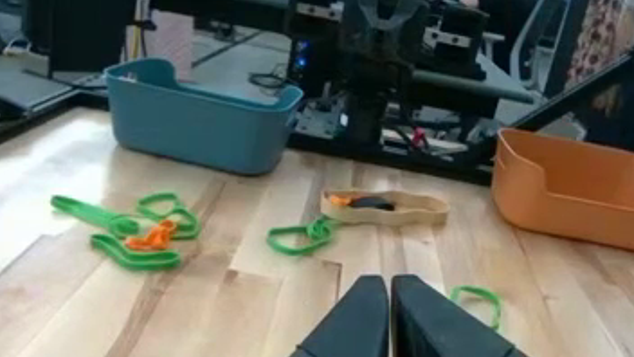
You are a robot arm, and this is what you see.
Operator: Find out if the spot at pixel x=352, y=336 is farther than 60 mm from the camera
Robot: Yes
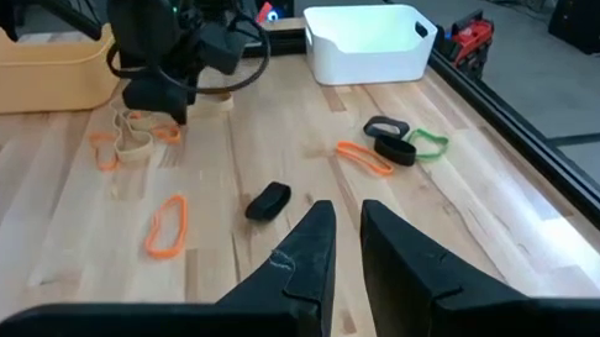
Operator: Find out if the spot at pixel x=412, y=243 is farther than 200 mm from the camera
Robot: No
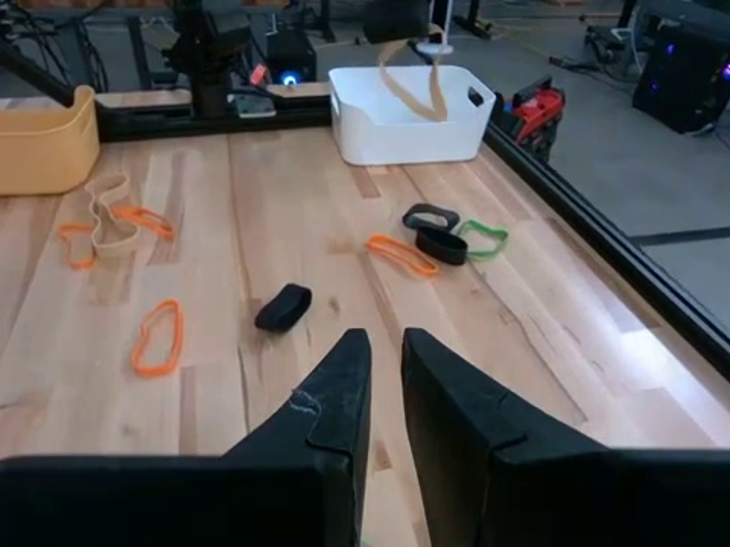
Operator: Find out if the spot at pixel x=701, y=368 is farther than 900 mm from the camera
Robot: No
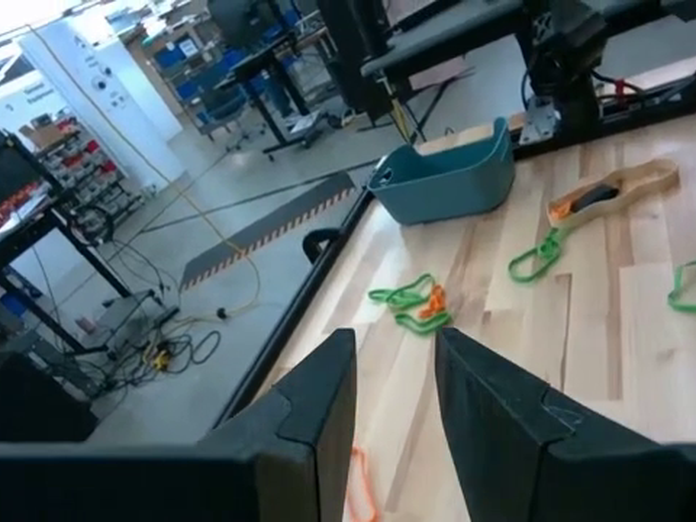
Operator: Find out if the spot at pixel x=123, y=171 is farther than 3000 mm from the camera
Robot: Yes
